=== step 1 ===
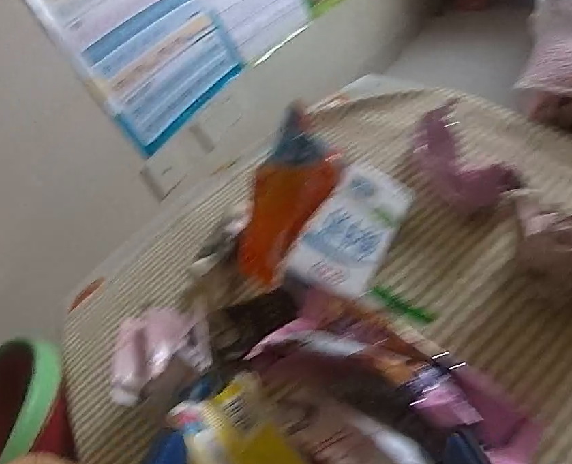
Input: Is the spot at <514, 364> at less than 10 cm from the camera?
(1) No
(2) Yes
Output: (1)
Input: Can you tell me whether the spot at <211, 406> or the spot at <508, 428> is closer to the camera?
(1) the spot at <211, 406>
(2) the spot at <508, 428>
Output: (2)
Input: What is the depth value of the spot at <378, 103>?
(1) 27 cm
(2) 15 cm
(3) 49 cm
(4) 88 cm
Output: (3)
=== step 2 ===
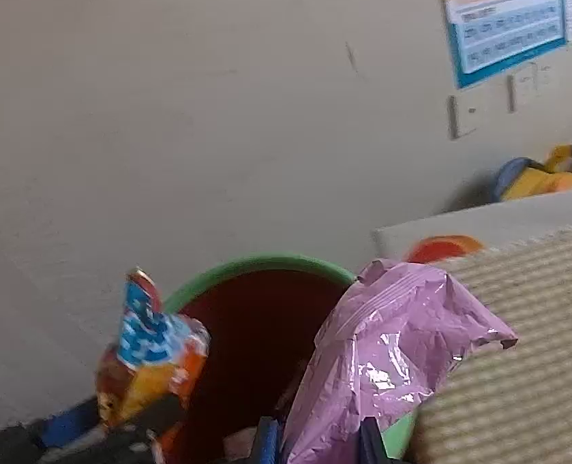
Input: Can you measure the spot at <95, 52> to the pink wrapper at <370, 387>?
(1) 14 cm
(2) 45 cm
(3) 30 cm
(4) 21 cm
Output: (2)
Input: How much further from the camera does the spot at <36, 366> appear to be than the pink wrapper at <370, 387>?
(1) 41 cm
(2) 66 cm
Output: (1)
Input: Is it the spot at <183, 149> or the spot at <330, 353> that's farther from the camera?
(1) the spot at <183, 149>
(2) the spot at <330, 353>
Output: (1)
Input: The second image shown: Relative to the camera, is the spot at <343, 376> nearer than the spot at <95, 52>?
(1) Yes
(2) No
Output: (1)
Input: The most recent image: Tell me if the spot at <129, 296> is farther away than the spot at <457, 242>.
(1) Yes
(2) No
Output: (2)
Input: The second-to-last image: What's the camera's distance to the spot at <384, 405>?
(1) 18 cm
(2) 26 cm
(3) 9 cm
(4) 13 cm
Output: (1)
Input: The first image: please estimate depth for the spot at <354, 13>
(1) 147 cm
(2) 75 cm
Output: (1)
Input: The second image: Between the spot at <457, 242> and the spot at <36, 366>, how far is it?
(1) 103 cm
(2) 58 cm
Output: (2)
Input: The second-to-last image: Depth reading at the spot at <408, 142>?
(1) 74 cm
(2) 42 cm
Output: (2)
